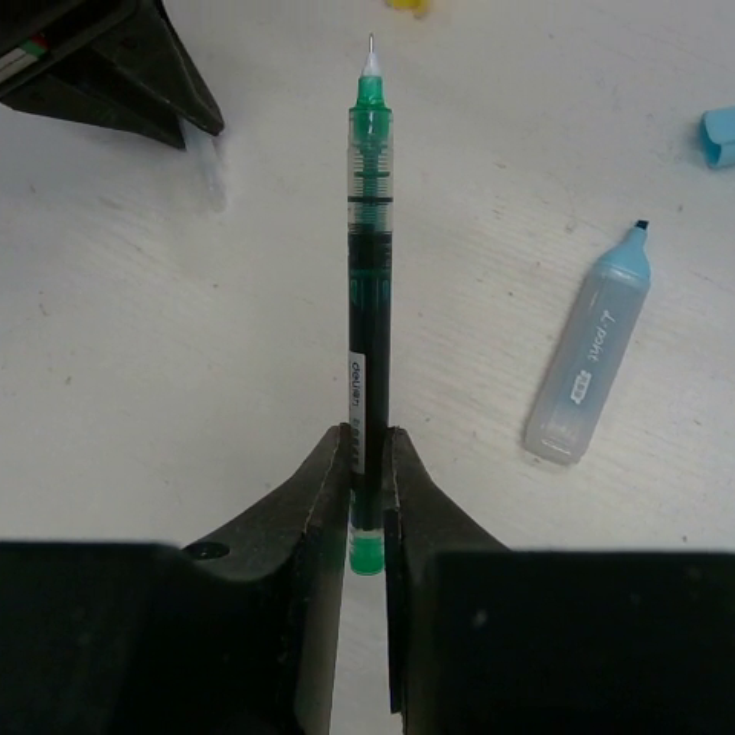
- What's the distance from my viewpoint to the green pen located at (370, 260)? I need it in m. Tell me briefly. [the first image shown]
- Around 0.126 m.
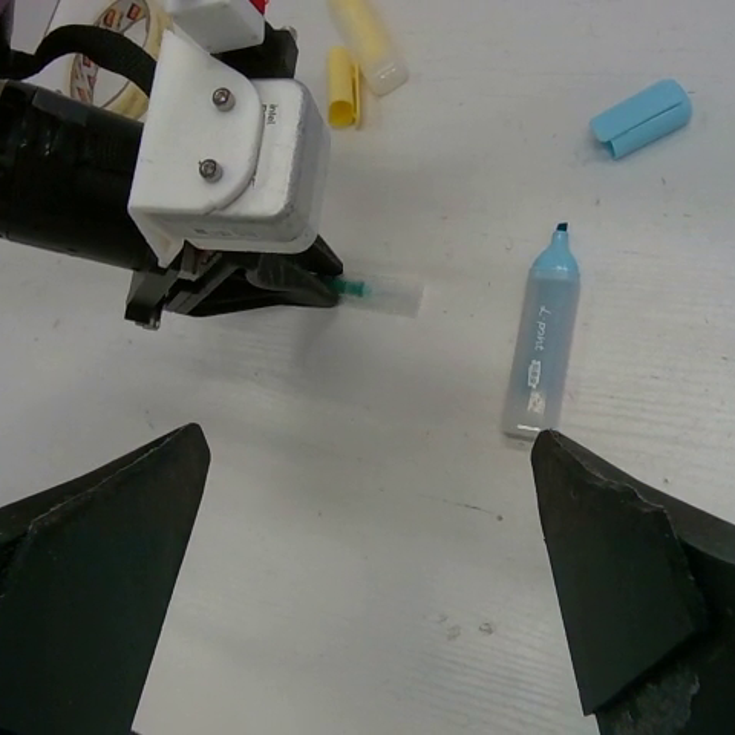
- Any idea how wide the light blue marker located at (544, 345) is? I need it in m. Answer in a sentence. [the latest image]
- I'd say 0.025 m.
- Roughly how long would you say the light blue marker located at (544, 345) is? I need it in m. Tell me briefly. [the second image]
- Around 0.105 m long.
